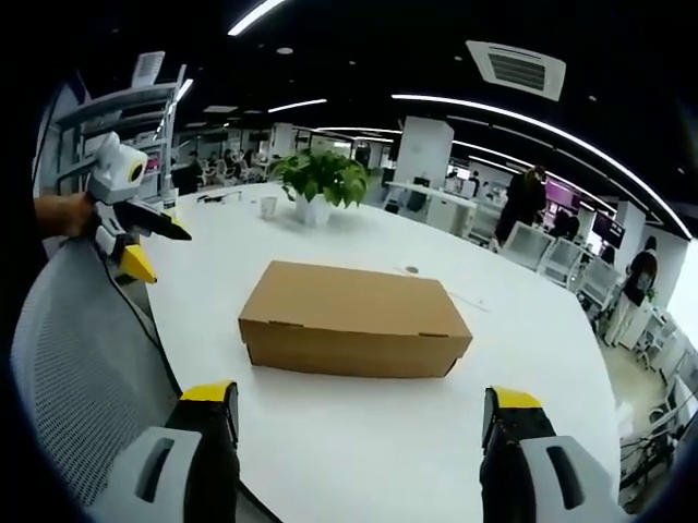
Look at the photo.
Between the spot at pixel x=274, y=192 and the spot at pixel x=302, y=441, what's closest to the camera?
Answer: The spot at pixel x=302, y=441
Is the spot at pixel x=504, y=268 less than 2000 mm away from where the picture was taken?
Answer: Yes
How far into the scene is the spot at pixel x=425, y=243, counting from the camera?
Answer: About 879 mm
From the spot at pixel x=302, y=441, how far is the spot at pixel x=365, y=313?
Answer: About 176 mm
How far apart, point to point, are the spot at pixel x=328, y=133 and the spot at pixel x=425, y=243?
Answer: About 6065 mm
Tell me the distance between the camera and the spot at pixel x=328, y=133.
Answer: About 5393 mm
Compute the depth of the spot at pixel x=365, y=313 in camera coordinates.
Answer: About 287 mm
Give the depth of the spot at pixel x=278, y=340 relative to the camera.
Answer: About 258 mm
